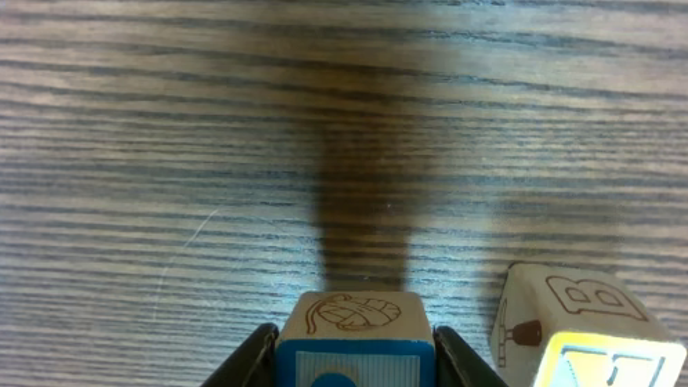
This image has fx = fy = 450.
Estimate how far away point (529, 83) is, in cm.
10.6
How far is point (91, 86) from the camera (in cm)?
11.1
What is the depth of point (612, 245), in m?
0.119
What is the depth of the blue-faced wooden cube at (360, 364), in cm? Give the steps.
True size ≈ 2.8 cm
Edges: (276, 364), (433, 364)
Size in the image = 433 - 276 = 157 px
Depth = focal length · true size / size in the image = 450 · 2.8 / 157 = 8.0 cm
